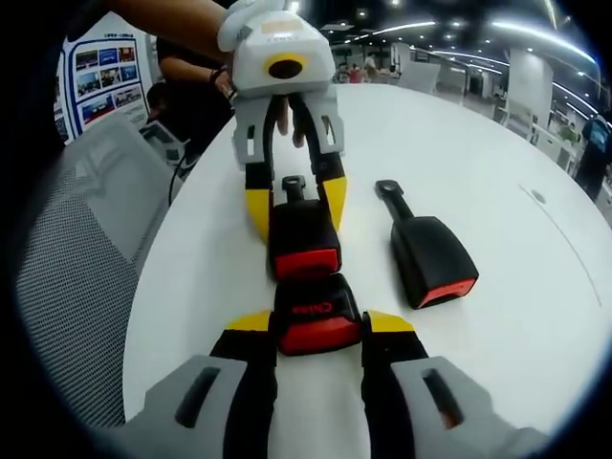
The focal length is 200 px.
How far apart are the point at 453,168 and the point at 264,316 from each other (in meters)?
0.340

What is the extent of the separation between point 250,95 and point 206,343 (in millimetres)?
195

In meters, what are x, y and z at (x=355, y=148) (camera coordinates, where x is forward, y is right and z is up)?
(0.329, 0.075, 0.134)

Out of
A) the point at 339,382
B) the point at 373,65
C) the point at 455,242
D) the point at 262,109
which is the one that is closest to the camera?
the point at 339,382

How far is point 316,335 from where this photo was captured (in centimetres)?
10.0

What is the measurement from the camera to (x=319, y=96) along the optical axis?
151mm

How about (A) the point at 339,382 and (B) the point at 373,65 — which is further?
(B) the point at 373,65

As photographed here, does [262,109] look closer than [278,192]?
Yes

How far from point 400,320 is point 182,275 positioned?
0.184 meters

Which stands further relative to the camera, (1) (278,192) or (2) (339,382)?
(1) (278,192)

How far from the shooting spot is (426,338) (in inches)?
4.16

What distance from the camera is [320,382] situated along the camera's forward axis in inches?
3.76

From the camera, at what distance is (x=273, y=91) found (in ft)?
0.440

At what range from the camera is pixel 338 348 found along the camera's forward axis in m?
0.102

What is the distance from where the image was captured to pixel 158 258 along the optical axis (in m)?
0.179

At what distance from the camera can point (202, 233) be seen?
0.663 ft

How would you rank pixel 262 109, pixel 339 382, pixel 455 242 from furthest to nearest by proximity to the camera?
pixel 262 109, pixel 455 242, pixel 339 382

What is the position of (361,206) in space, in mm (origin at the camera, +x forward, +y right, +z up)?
(212, 54, 21)

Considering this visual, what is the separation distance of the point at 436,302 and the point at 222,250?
190mm

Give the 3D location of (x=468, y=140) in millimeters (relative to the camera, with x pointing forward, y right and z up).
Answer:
(365, 396, 218)

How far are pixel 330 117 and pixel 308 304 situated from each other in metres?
0.150

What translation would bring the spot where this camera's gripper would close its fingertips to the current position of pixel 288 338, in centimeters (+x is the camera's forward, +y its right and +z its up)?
(-2.6, -1.7, -0.1)

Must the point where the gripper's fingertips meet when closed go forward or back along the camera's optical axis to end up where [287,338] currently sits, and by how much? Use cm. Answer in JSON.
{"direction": "back", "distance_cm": 2.6}

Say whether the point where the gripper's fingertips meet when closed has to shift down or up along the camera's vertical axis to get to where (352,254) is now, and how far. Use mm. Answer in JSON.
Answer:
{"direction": "up", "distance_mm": 38}

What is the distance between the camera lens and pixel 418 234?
139 millimetres

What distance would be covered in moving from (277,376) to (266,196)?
138mm

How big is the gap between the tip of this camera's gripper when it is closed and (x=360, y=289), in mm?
39
